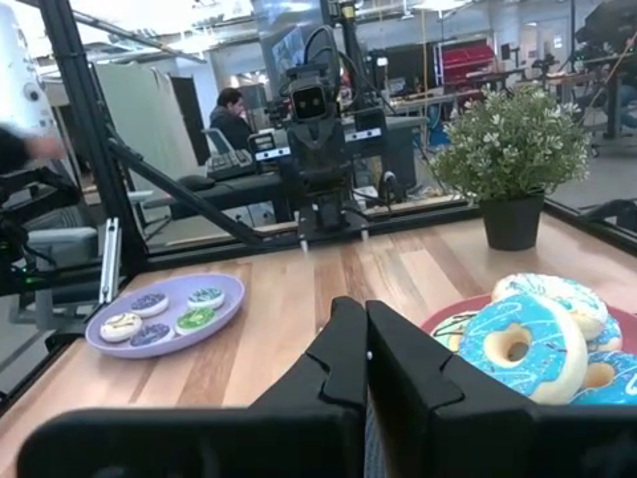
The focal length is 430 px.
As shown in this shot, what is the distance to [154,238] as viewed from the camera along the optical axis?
89.4cm

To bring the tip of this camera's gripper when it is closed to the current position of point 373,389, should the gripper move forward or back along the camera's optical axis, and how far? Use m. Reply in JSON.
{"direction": "back", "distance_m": 0.019}

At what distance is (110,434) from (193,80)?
164.34 inches

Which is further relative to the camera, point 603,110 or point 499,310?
point 603,110

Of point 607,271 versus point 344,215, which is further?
point 344,215

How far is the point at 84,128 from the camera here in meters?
0.684

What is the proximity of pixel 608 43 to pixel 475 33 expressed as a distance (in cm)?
114.2

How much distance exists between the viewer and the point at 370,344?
0.087 metres

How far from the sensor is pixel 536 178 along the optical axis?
0.530 m

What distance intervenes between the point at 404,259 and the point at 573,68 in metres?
3.906

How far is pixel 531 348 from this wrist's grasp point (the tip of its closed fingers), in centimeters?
20.7

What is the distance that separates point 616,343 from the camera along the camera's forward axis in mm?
315

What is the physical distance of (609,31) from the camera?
3517mm

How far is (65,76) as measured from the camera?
660 millimetres

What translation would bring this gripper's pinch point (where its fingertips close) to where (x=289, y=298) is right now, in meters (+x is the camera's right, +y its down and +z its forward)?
(-0.049, 0.059, 0.459)

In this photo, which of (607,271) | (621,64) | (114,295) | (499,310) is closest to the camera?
(499,310)

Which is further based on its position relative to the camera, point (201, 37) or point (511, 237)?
point (201, 37)

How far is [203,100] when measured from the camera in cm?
387.0

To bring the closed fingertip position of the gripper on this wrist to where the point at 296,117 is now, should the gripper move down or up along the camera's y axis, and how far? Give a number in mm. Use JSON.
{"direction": "up", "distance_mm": 177}

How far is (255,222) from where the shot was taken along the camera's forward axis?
3.787ft

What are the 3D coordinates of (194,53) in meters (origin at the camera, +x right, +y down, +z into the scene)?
(-1.078, -1.609, 3.743)

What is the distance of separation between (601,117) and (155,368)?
4.354m

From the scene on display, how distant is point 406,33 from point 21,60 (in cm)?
288.0

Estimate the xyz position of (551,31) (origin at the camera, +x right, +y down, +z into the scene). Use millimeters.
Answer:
(1922, -1714, 3505)

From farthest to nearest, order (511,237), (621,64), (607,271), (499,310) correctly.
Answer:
(621,64) → (511,237) → (607,271) → (499,310)

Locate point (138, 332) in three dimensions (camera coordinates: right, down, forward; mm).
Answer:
(-215, 112, 514)

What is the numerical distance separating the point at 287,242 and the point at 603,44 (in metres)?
4.046
